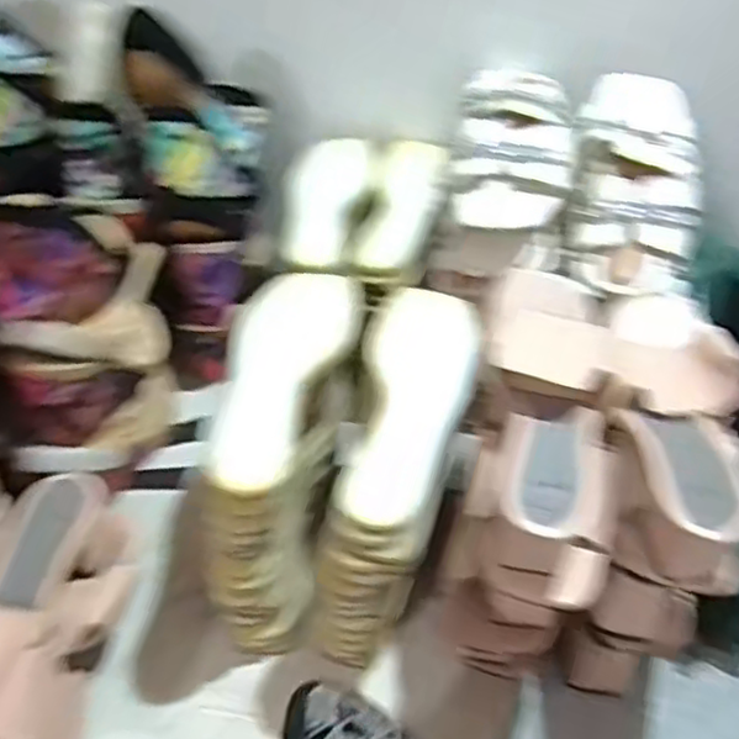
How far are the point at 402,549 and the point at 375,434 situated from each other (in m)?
0.089

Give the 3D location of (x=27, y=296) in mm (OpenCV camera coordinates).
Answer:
(-249, -53, 603)

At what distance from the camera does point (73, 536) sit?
59.8 cm

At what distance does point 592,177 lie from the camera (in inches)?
29.92

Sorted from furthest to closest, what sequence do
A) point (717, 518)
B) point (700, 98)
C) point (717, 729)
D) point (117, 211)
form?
point (700, 98)
point (117, 211)
point (717, 729)
point (717, 518)

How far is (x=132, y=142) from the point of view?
0.795m

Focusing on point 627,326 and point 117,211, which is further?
point 117,211

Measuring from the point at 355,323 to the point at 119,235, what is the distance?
0.239 metres

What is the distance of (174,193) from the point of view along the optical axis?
0.791 m

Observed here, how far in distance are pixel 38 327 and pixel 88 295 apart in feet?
0.186

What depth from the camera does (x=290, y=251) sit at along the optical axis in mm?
781

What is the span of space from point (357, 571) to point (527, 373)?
17.8 cm

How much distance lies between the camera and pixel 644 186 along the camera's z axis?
72.5cm

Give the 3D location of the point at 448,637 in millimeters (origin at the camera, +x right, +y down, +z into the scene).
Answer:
(65, 221, 666)

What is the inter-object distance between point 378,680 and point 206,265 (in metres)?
0.430

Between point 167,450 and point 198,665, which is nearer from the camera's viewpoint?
point 198,665

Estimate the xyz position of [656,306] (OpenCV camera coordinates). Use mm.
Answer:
(227, -49, 643)

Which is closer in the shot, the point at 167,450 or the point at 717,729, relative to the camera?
the point at 717,729

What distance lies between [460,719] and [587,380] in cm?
29.1

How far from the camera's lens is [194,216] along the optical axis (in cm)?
82.8

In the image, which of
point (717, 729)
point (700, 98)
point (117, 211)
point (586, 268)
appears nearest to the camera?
point (717, 729)

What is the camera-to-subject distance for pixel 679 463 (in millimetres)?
532

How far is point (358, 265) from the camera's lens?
30.65 inches
